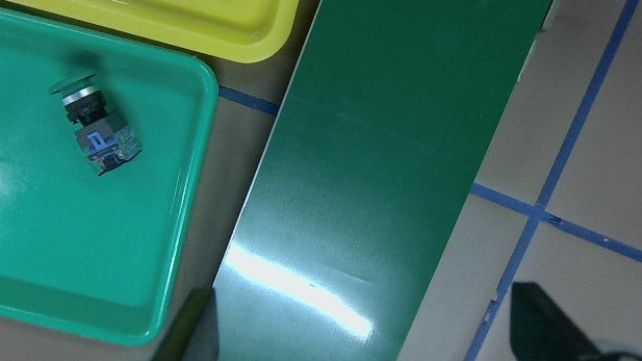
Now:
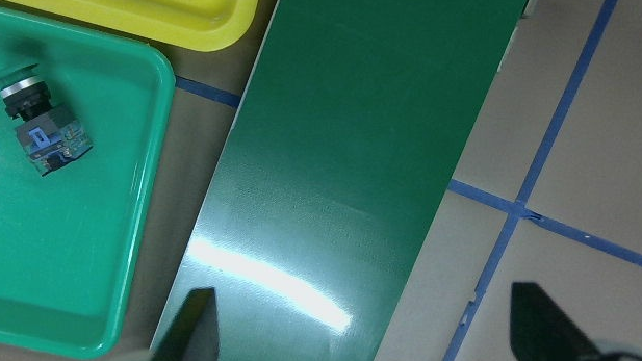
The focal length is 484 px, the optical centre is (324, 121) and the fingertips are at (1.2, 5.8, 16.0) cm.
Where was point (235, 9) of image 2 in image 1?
[274, 25]
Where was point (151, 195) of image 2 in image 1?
[194, 195]
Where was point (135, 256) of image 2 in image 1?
[179, 252]
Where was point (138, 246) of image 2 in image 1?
[182, 242]
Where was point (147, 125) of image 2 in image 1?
[192, 130]
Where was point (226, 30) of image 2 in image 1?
[265, 44]
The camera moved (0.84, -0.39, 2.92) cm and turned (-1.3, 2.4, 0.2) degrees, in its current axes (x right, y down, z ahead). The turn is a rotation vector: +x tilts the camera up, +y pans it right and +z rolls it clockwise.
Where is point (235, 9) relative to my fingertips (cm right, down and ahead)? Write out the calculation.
Match in image 1: (274, 25)
Lens distortion: small
Without the rotation = (274, 25) rotated by (1.3, -2.4, -0.2) degrees = (253, 13)
Disparity in x = 253 − 235 = 18 px
Pixels from centre = 253 − 324 = -71 px
Depth = (focal length × move right − pixels from centre × move ahead) ÷ disparity = (484 × 0.84 − (-71) × 2.92) ÷ 18 = (406.56 − (-207.32)) ÷ 18 = 613.88 ÷ 18 = 34.1 cm
Right of the camera = (x − centre x) × depth ÷ focal length = (235 − 324) × 34.1 ÷ 484 = -6.3 cm
Down from the camera = (y − centre y) × depth ÷ focal length = (9 − 121) × 34.1 ÷ 484 = -7.9 cm
From the fingertips = (right, down, depth) − fingertips = (-6.3, -7.9, 34.1) − (1.2, 5.8, 16.0) = (-7.5, -13.7, 18.1) cm
Between the fingers? no
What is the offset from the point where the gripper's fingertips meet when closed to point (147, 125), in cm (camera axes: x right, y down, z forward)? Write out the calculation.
Match in image 1: (192, 130)
Lens distortion: small
Without the rotation = (192, 130) rotated by (1.3, -2.4, -0.2) degrees = (170, 120)
Disparity in x = 170 − 147 = 23 px
Pixels from centre = 170 − 324 = -154 px
Depth = (focal length × move right − pixels from centre × move ahead) ÷ disparity = (484 × 0.84 − (-154) × 2.92) ÷ 23 = (406.56 − (-449.68)) ÷ 23 = 856.24 ÷ 23 = 37.2 cm
Right of the camera = (x − centre x) × depth ÷ focal length = (147 − 324) × 37.2 ÷ 484 = -13.6 cm
Down from the camera = (y − centre y) × depth ÷ focal length = (125 − 121) × 37.2 ÷ 484 = 0.3 cm
From the fingertips = (right, down, depth) − fingertips = (-13.6, 0.3, 37.2) − (1.2, 5.8, 16.0) = (-14.8, -5.5, 21.2) cm
Between the fingers? no
